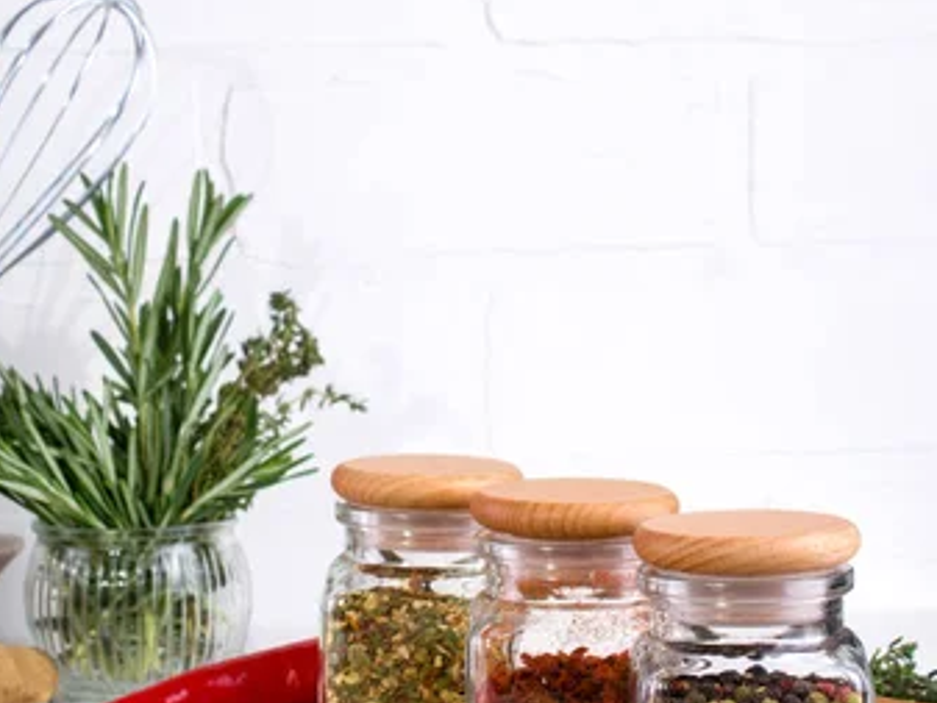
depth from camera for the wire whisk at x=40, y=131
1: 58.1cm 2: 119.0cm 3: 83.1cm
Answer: 2: 119.0cm
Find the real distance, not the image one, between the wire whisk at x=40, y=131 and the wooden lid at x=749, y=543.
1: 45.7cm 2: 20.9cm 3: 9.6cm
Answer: 1: 45.7cm
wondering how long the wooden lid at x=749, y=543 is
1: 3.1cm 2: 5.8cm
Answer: 2: 5.8cm
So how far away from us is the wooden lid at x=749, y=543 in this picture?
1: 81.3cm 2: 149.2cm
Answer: 1: 81.3cm
